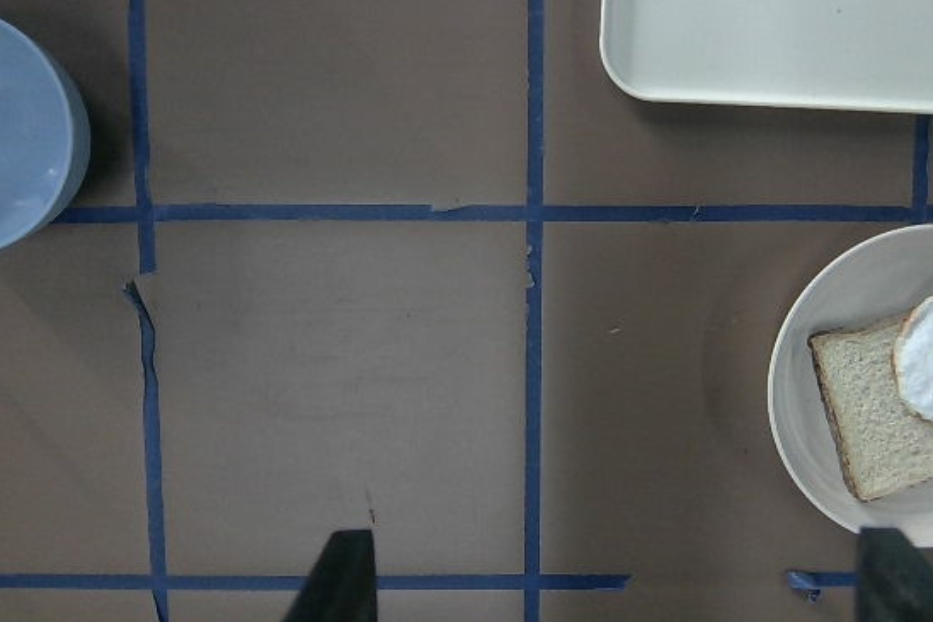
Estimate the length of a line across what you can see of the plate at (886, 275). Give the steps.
Physical size ~ 19.8 cm
Edges: (927, 225), (927, 546)
Apparent size = 546 - 225 = 321 px
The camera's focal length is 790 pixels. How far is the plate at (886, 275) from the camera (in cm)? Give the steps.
Depth = focal length * physical size / apparent size = 790 * 19.8 / 321 = 48.7 cm
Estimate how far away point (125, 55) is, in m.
0.477
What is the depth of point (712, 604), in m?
0.514
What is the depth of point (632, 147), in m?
0.487
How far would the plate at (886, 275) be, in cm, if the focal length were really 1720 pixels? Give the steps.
Depth = focal length * physical size / apparent size = 1720 * 19.8 / 321 = 106.1 cm
